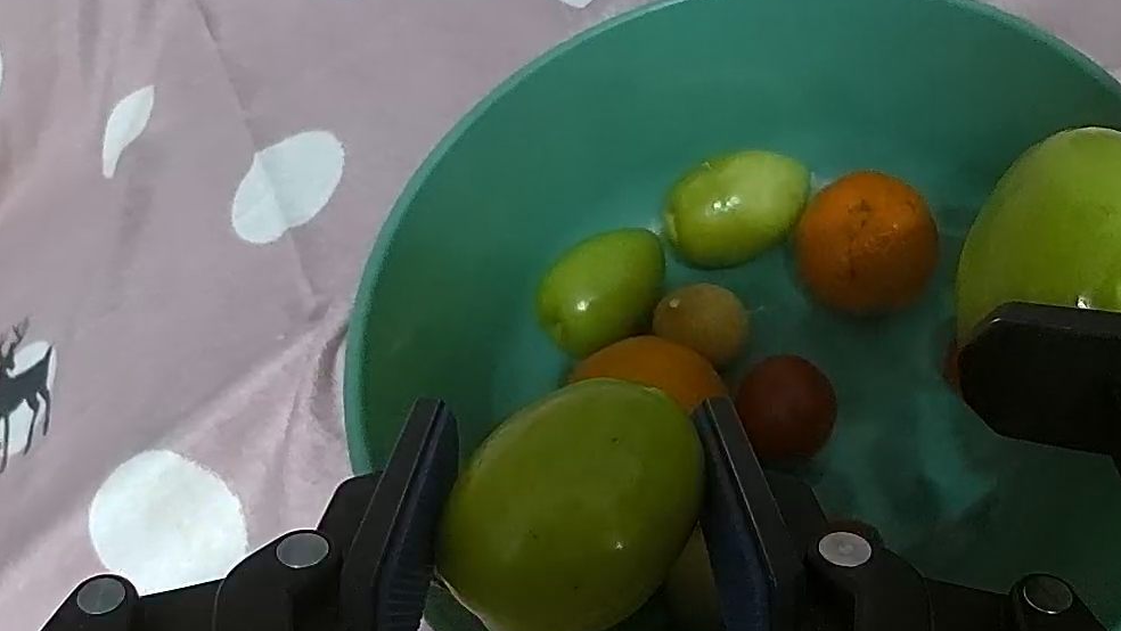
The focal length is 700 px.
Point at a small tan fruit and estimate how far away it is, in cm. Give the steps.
Pixel: (698, 318)
Endpoints: (665, 298), (746, 343)
Apparent size = √((746 - 665)² + (343 - 298)²) = 93 px
Physical size ≈ 2.7 cm
Distance = focal length · physical size / apparent size = 700 · 2.7 / 93 = 20.3 cm
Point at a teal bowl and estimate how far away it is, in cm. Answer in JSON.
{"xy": [810, 16], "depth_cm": 20.1}
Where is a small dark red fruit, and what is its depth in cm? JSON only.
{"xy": [785, 404], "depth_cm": 17.2}
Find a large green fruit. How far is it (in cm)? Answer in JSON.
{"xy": [570, 509], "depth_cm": 8.8}
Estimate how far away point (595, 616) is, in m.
0.09
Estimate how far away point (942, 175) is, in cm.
20.7
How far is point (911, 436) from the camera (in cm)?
17.6
